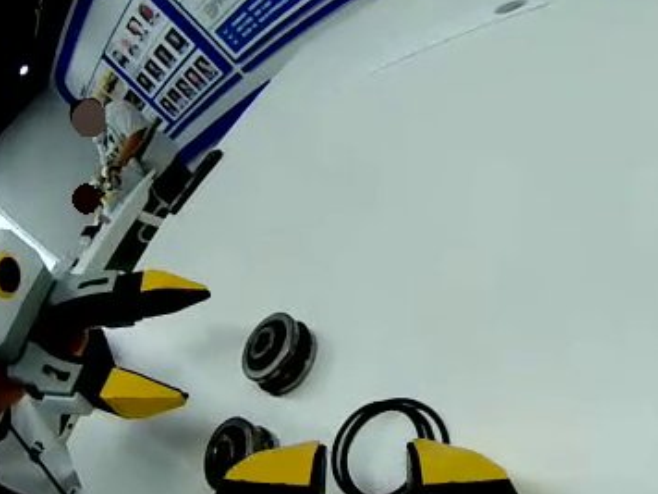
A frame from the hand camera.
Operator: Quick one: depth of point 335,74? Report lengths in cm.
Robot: 57.1
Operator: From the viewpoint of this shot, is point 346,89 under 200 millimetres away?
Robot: No.
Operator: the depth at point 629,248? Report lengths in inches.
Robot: 4.7
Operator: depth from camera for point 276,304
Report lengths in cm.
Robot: 26.2
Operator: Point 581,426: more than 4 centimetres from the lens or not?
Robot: Yes.
